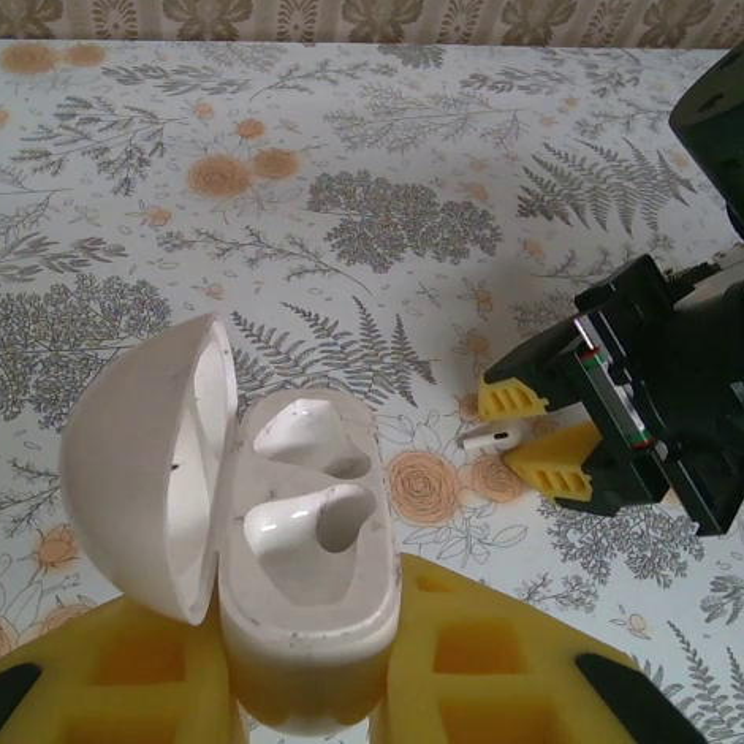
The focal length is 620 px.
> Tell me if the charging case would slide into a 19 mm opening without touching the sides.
nope
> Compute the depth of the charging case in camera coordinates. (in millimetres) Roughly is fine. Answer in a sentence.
In camera coordinates, the charging case has a depth of 63 mm.
